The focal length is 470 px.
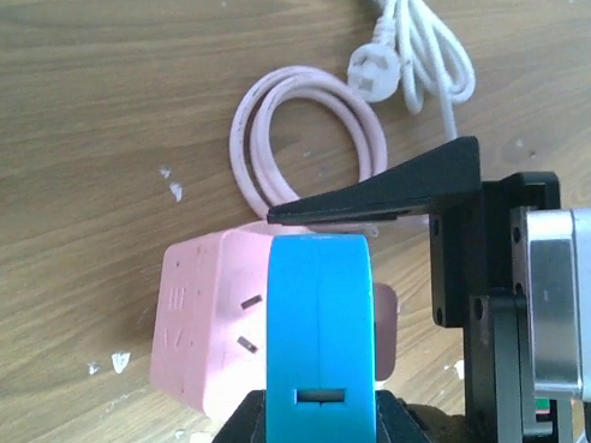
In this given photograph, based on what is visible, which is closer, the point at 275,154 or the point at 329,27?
the point at 275,154

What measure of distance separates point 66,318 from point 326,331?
16.8 cm

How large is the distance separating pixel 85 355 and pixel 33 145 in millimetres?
92

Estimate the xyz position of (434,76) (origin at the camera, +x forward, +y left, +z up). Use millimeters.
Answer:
(323, -95, 99)

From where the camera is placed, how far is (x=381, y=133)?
300mm

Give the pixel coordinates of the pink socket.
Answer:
(206, 318)

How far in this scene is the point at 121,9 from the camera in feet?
0.777

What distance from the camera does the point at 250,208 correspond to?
258 mm

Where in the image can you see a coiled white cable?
[416, 30]

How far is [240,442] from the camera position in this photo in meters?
0.068

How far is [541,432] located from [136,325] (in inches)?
6.69

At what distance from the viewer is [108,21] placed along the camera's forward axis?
23.2cm

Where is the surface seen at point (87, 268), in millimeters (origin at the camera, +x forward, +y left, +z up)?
(209, 91, -21)

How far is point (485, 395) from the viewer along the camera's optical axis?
15.2cm

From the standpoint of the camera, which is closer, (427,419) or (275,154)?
(427,419)

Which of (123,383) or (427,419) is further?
(123,383)

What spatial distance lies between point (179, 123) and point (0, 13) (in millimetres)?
83

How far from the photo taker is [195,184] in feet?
0.796

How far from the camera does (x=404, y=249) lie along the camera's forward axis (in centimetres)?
31.7

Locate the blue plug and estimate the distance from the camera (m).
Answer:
[320,354], 0.069 m
